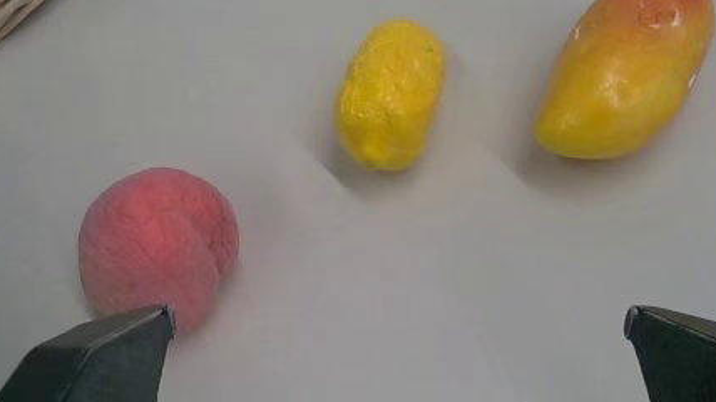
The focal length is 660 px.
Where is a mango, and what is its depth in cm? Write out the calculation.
Position in the image: (631, 57)
Edge pixels: (569, 39), (686, 97)
Apparent span = √((686 − 569)² + (97 − 39)²) = 131 px
Physical span ≈ 5.5 cm
Distance from the camera = focal length × physical span ÷ apparent span = 660 × 5.5 ÷ 131 = 27.7 cm
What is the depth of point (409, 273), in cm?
28.4
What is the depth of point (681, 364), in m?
0.09
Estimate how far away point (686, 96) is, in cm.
28.3
